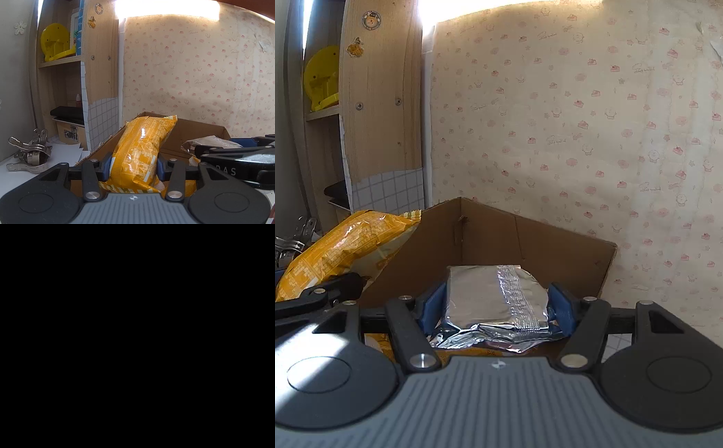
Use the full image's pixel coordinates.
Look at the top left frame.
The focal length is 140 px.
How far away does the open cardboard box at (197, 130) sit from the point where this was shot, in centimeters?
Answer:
32.9 centimeters
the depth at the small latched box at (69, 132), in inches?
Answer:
14.8 inches
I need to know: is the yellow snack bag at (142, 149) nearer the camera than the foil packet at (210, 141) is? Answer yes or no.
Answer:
yes
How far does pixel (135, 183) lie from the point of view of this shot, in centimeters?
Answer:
10.0 centimeters
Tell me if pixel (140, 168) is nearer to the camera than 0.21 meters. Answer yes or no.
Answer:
yes
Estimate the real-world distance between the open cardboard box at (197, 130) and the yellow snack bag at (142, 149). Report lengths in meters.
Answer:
0.254 meters
